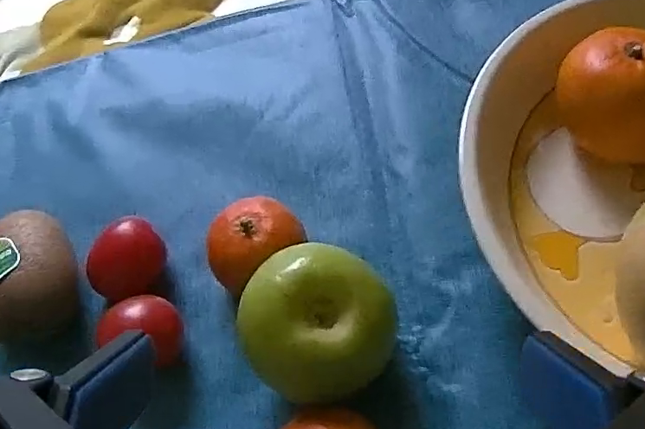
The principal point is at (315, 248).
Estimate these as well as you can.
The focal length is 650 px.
Suppose the camera sits at the origin with axes x right, y down, z forward. Where, in cm, is the kiwi? Answer: -12.0, 3.7, 22.9
Assuming the axes x right, y down, z forward, what is the location of the green apple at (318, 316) in cm relative to the camera? Answer: -0.5, 4.0, 19.3
